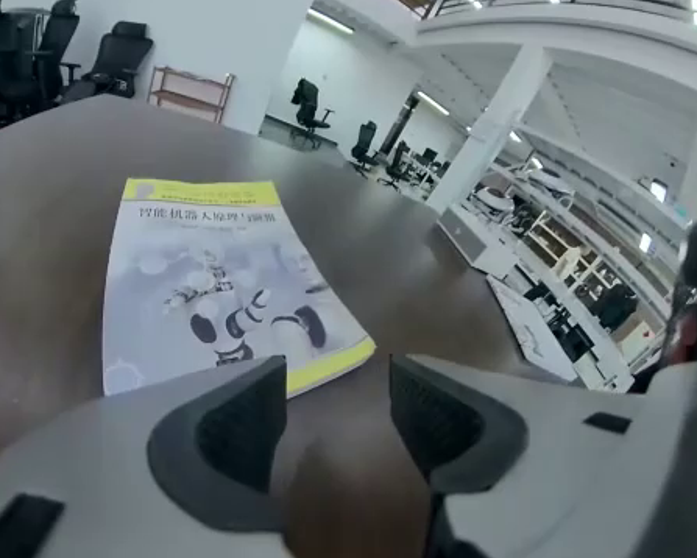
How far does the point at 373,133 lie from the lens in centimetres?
434.1

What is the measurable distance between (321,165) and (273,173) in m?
0.235

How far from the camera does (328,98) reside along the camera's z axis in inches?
159.06

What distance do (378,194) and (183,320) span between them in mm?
623

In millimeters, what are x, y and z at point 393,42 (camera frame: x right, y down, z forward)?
(1026, -4762, 3360)

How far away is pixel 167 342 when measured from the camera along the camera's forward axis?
0.135 m

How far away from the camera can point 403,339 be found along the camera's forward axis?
0.270 metres

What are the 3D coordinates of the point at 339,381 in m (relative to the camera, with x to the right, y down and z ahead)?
(-0.007, 0.087, 0.195)

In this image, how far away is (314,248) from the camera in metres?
0.308

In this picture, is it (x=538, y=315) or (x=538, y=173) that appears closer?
(x=538, y=315)

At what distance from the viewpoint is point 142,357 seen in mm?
118

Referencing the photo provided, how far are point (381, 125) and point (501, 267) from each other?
551.1cm

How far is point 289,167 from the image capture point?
0.485 meters

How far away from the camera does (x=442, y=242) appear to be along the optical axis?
624 millimetres

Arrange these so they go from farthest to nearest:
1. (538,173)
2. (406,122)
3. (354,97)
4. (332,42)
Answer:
(406,122) → (354,97) → (332,42) → (538,173)

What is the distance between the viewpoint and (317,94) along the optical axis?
12.065 feet

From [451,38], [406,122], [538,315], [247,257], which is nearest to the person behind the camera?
[247,257]

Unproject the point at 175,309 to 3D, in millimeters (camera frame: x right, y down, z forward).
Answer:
(-129, 27, 153)

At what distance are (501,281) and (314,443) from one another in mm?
653

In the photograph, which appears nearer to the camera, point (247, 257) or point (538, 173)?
point (247, 257)

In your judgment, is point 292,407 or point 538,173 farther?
point 538,173

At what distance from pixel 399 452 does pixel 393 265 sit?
0.270 m

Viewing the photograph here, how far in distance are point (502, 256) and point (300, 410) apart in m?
0.635
